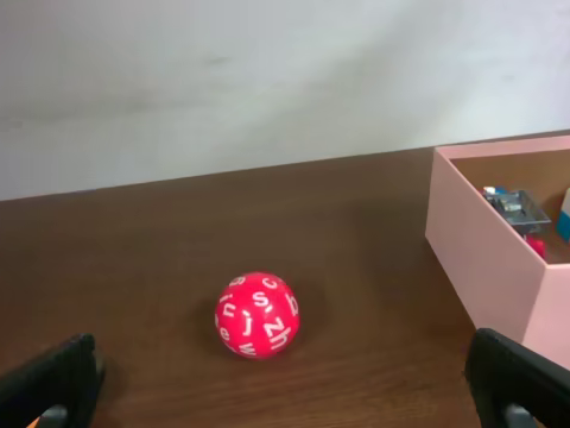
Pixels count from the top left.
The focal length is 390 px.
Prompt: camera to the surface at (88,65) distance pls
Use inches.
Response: About 21.2 inches.

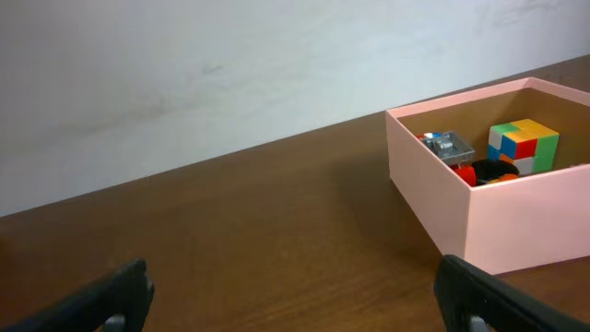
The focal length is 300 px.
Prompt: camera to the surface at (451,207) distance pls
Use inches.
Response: About 10.1 inches.

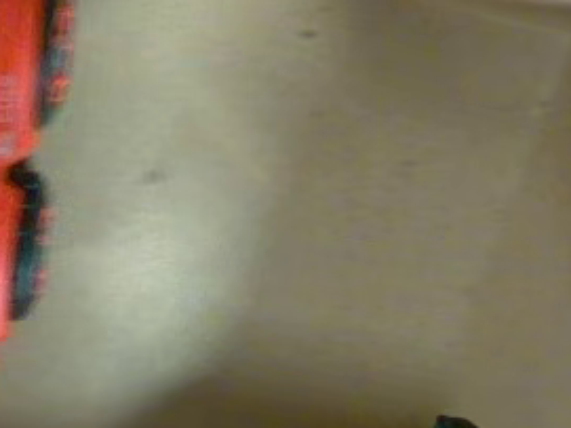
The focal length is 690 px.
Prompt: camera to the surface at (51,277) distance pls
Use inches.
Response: About 6.5 inches.

